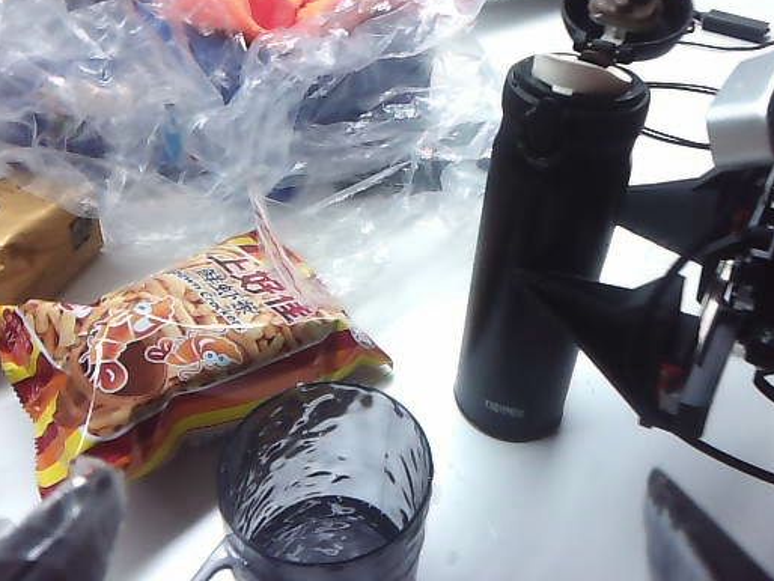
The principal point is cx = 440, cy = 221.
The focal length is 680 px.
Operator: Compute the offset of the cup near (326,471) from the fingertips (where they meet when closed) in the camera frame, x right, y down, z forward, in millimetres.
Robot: (-41, 73, 207)
